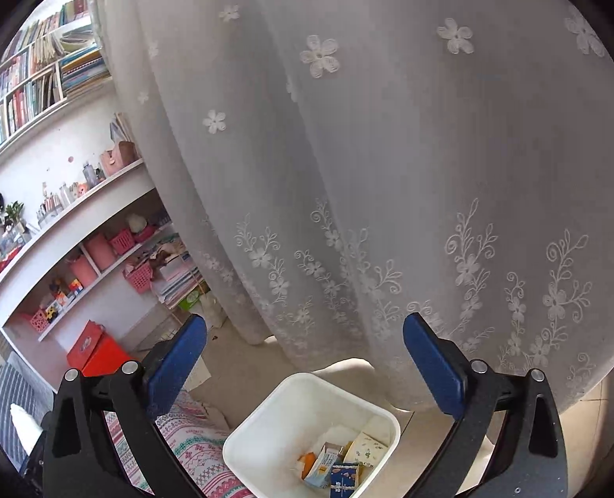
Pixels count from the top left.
point <334, 427> camera distance	45.2 centimeters
point <152, 194> distance to camera	93.6 centimeters
range point <419, 433> to point <130, 327>	135.4 centimeters
point <387, 212> camera range	21.2 centimeters
